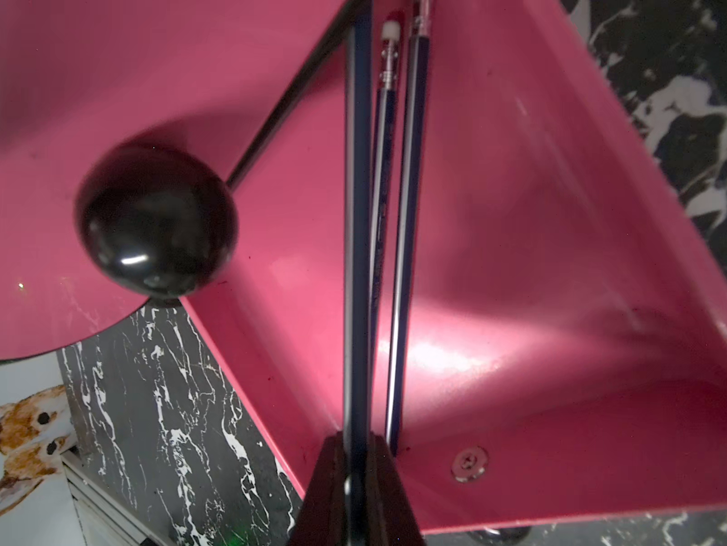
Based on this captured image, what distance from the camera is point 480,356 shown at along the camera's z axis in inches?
5.06

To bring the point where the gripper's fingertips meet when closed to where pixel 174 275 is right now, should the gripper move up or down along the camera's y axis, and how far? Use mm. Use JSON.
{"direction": "up", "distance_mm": 51}

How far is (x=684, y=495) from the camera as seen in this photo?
2.90 inches

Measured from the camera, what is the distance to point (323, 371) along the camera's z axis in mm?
163

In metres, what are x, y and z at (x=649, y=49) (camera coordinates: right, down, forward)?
(0.086, -0.063, 0.094)

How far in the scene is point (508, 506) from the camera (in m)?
0.097

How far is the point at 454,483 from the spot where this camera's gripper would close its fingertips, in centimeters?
4.8

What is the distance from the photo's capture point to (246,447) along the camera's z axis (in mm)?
230

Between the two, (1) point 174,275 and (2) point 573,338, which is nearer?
(1) point 174,275

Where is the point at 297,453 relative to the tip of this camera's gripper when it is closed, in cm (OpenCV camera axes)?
(-3.3, 3.4, 6.0)

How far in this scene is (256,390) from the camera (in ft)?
0.509

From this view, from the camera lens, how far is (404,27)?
10.8 centimetres

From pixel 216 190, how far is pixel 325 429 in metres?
0.143

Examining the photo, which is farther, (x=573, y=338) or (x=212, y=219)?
(x=573, y=338)

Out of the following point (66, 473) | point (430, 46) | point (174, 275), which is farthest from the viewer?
point (66, 473)

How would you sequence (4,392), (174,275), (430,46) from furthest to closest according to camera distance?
(4,392) > (430,46) > (174,275)

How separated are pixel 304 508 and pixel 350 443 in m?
0.017

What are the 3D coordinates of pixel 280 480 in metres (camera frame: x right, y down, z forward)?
(-0.061, 0.141, 0.219)

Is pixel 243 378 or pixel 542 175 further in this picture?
pixel 243 378

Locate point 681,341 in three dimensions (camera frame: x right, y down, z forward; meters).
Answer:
(0.101, 0.020, 0.099)

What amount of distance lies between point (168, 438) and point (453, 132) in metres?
0.338

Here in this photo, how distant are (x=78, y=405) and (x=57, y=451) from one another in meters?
0.153

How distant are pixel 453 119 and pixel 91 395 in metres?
0.458

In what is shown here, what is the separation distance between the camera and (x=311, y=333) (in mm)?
161

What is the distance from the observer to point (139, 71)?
0.055 meters

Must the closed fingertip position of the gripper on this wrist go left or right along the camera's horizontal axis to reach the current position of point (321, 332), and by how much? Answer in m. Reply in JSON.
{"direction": "left", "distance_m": 0.021}

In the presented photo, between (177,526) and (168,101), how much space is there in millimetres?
412
